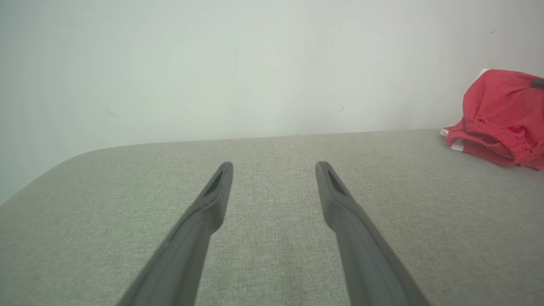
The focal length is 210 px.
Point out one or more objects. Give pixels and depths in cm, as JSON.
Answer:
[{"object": "smooth pale wall", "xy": [255, 64], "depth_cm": 49.9}]

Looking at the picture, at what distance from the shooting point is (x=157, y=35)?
44.9 cm

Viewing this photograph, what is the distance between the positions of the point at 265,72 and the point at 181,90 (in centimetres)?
21.5

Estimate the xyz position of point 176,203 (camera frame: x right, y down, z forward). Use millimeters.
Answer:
(-111, 47, 238)

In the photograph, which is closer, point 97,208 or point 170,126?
point 97,208

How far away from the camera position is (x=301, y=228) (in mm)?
205

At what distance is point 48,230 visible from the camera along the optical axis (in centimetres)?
21.2

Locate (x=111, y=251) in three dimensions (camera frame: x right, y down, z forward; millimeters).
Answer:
(-151, 83, 187)

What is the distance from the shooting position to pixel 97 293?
157 mm

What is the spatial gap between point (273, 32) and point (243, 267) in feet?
1.61

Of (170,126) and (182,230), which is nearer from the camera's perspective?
(182,230)

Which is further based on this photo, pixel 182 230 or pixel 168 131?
pixel 168 131

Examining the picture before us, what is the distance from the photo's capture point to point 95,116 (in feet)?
1.70

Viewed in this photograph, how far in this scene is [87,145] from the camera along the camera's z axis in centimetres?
55.0

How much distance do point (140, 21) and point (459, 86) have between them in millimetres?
845

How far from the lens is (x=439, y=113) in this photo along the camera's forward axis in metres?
0.61

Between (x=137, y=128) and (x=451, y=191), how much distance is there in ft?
2.18

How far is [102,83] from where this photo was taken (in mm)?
483
